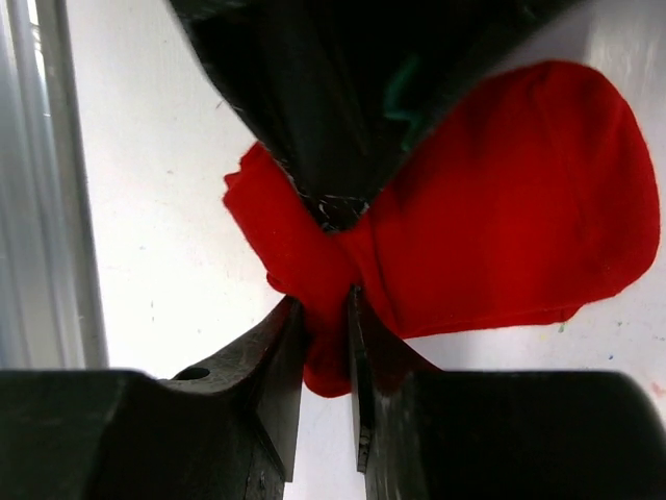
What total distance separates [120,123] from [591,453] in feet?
0.665

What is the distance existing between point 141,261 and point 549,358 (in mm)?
183

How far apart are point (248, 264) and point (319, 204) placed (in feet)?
0.225

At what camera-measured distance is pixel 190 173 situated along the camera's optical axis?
176 millimetres

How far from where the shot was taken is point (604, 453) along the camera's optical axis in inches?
1.18

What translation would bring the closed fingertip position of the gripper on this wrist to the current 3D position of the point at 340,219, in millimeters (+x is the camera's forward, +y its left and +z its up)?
(-25, -5, 27)

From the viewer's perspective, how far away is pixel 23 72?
0.609 ft

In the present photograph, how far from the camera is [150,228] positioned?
0.189m

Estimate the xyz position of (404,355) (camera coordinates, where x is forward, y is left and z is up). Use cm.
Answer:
(8.6, -1.3, -2.3)

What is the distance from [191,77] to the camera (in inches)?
6.48

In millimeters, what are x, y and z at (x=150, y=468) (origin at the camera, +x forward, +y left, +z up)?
(40, 19, -22)

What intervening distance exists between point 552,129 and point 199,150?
13.4cm

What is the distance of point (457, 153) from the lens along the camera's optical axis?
13.6 cm

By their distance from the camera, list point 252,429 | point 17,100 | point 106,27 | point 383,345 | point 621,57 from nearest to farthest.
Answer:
point 252,429
point 383,345
point 621,57
point 106,27
point 17,100

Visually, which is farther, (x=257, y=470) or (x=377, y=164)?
(x=377, y=164)

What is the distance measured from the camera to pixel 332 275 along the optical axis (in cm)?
13.3

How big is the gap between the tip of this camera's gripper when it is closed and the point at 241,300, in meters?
0.053

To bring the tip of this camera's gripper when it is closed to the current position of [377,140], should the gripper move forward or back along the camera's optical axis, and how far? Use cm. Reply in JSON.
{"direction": "back", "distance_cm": 4.6}

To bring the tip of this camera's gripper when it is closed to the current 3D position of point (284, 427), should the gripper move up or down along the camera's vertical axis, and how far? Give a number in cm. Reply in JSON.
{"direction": "down", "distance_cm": 2.5}

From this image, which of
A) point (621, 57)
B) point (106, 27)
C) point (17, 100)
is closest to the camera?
point (621, 57)

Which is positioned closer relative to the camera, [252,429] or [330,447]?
[252,429]

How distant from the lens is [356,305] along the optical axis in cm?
12.4

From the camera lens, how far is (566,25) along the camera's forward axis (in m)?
0.124

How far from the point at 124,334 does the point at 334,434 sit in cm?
11.9

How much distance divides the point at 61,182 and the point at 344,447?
185 millimetres

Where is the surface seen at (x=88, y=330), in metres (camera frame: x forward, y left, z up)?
(0.217, 0.135, -0.044)
